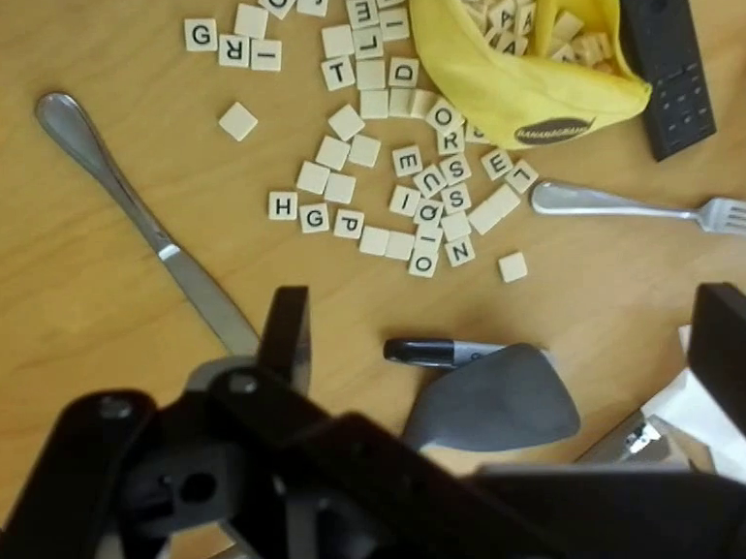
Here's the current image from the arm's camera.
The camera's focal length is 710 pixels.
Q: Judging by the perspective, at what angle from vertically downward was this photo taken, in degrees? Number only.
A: 24
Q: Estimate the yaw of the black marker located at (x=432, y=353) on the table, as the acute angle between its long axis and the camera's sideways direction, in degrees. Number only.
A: 8
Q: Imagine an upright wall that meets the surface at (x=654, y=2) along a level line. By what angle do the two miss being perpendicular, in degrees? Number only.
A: 2
